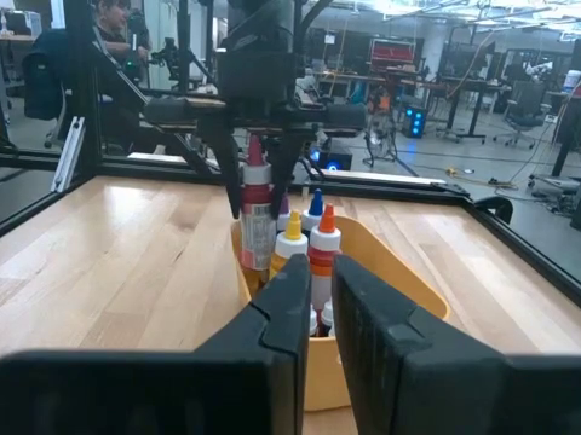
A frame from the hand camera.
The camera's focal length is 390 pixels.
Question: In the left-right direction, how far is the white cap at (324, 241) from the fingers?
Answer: Probably 0.026 m right.

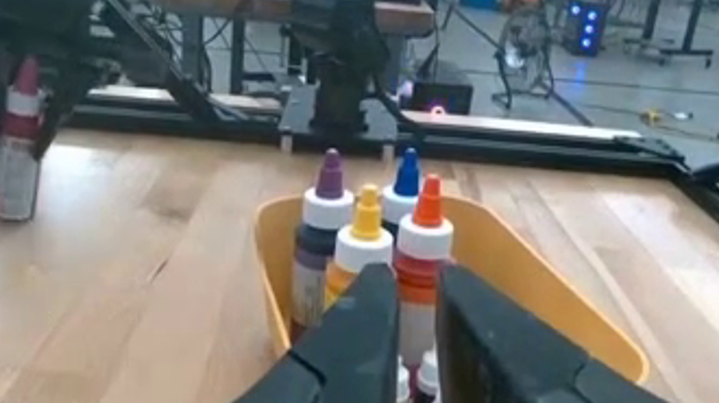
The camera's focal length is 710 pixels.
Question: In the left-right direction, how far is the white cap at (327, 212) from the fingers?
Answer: Probably 0.019 m left.

